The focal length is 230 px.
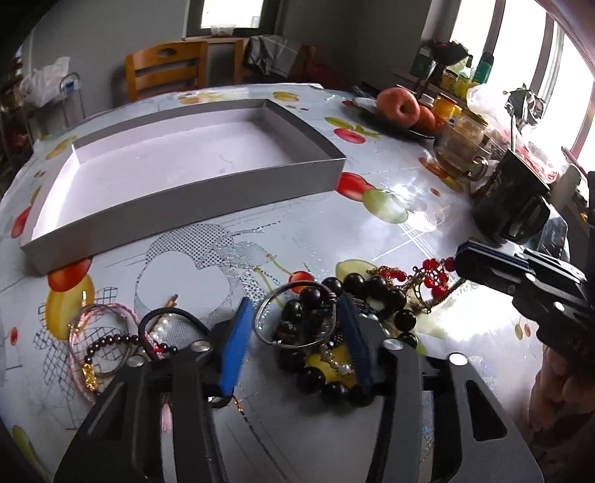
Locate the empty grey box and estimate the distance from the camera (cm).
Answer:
(178, 163), 20.5 cm

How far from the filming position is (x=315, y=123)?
33.6 cm

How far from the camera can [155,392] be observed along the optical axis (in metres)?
0.055

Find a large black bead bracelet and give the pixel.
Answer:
[372, 286]

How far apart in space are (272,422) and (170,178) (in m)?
0.212

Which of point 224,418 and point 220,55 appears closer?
point 224,418

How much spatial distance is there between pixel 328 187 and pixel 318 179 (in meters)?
0.020

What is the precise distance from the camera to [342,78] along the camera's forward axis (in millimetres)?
1048

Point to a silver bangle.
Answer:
[275,312]

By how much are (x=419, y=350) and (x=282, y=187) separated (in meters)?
0.158

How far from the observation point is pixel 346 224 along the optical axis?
18.9 cm

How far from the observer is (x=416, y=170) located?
298 mm

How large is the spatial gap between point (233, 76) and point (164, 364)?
121.1cm

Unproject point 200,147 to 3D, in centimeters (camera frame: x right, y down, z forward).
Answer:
(-11.1, -11.3, 23.0)

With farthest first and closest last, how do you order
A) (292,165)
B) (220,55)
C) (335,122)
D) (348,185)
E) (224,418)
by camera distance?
(220,55)
(335,122)
(348,185)
(292,165)
(224,418)

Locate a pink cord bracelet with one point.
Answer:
(96, 315)

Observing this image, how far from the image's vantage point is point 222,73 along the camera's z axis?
2.922ft

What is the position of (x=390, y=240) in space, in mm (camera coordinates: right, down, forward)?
(80, -4, 187)

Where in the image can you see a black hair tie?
[167, 319]

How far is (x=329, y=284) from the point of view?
0.448ft

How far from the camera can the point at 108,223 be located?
0.366 feet

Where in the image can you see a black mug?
(513, 200)

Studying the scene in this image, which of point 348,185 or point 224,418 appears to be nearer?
point 224,418
